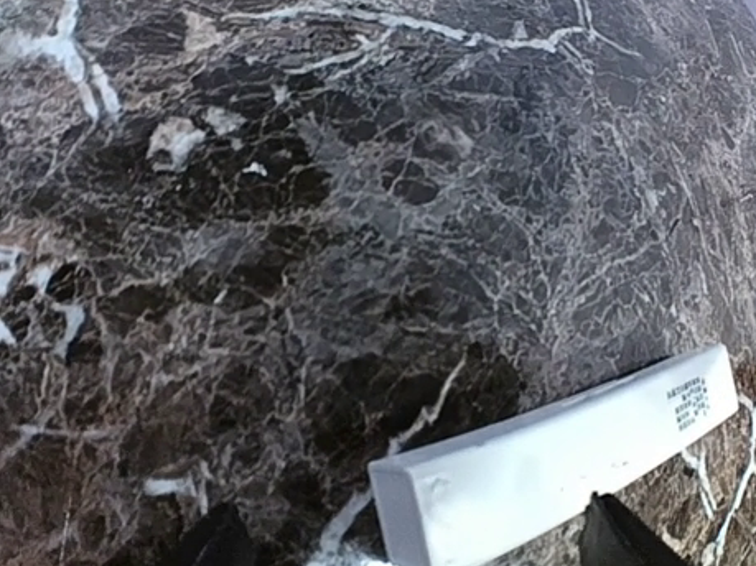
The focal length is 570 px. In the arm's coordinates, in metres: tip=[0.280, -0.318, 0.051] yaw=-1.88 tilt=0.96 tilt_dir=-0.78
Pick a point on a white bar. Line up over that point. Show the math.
White bar: at (460, 501)
Spot straight below the gripper: (327, 511)
Gap right in the picture ≈ 0.020 m
Gap up in the picture ≈ 0.003 m
Picture right, in the arm's axes = (cos(yaw), sin(yaw)) = (cos(-1.88), sin(-1.88)) = (-0.304, -0.953)
Picture up, in the arm's axes = (-sin(yaw), cos(yaw)) = (0.953, -0.304)
Move = gap right · picture right + gap up · picture up = 0.020 · (-0.304, -0.953) + 0.003 · (0.953, -0.304) = (-0.003, -0.020) m
Goal = tip + move = (0.280, -0.318) + (-0.003, -0.020) = (0.277, -0.338) m
Length of the move = √((-0.003)² + (-0.020)²) = 0.02022 m
Lined up before the move (within 0.02 m)? 0.02022 ≥ 0.02, so no
